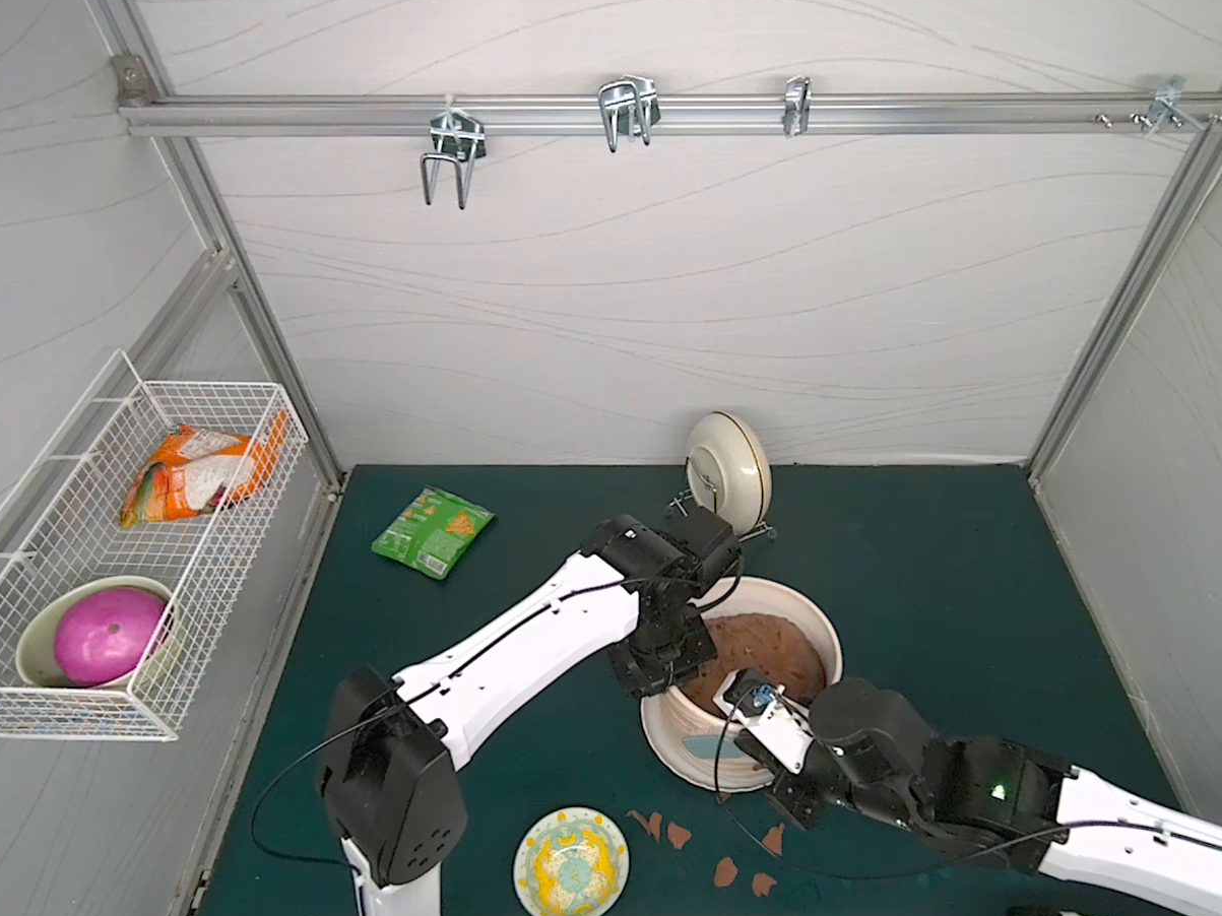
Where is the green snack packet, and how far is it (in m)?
(435, 529), 1.120 m
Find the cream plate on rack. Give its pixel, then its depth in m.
(726, 466), 1.011 m
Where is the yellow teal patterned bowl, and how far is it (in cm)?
(571, 864), 82.7 cm
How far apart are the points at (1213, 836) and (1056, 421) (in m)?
0.85
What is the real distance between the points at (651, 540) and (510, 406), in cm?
64.7
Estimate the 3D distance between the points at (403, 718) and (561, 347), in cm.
72.2
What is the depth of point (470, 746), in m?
0.49
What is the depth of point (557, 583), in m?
0.55
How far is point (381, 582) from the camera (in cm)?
109.9
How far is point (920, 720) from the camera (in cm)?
53.6
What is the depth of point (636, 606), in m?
0.57
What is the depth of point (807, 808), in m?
0.63
